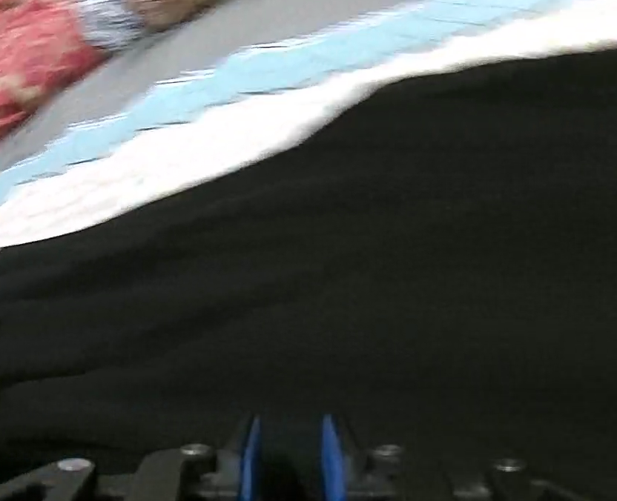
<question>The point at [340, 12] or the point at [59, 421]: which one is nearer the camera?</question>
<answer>The point at [59, 421]</answer>
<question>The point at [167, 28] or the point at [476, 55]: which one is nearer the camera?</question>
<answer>The point at [476, 55]</answer>
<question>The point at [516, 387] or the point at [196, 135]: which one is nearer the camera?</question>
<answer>The point at [516, 387]</answer>
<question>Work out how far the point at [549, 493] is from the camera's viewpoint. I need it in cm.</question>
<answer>Around 7.8 centimeters</answer>
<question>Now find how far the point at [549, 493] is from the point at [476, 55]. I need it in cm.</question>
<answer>Around 28.0 centimeters</answer>
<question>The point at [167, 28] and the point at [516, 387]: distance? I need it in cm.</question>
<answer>Around 66.1 centimeters</answer>
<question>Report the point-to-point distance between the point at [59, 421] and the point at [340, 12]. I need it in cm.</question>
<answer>Around 39.2 centimeters</answer>
